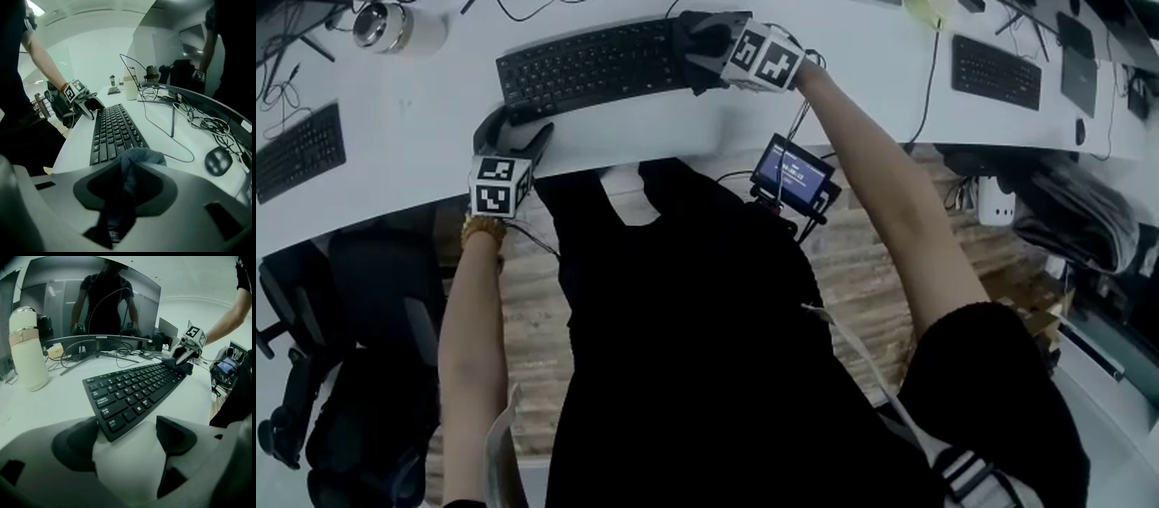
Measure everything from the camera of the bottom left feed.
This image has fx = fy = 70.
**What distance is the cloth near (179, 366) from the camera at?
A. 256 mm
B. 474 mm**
A.

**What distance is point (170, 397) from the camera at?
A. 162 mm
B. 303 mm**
A.

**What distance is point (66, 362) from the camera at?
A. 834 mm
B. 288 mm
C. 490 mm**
B.

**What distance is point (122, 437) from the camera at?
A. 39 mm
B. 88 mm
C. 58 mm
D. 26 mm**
B.

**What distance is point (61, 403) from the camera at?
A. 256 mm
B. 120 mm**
B.

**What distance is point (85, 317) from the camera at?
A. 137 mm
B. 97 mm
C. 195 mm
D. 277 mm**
C.

